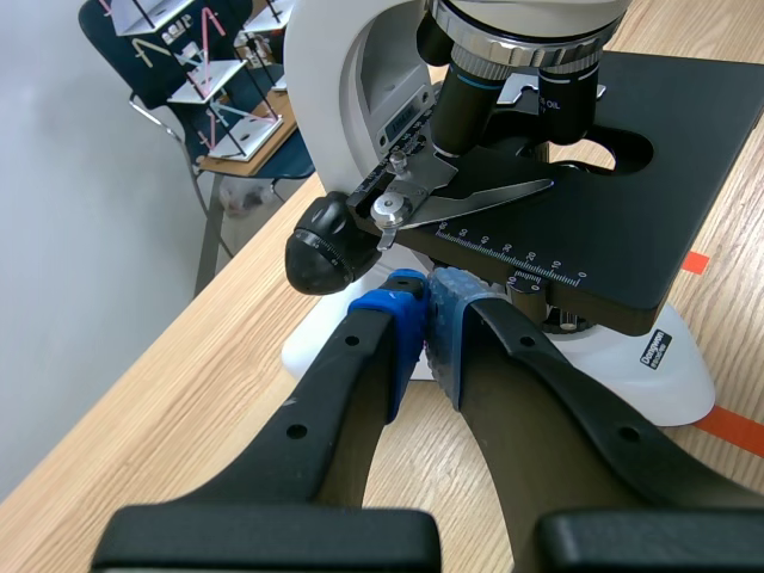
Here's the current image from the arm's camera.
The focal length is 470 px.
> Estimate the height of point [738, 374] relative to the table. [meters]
0.000
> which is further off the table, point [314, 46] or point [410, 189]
point [314, 46]
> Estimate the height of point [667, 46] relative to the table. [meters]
0.000
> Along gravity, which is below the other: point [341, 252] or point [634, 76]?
point [341, 252]
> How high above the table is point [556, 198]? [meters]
0.184
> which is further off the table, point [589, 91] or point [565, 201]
point [589, 91]
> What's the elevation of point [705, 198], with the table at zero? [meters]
0.183
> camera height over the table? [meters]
0.325
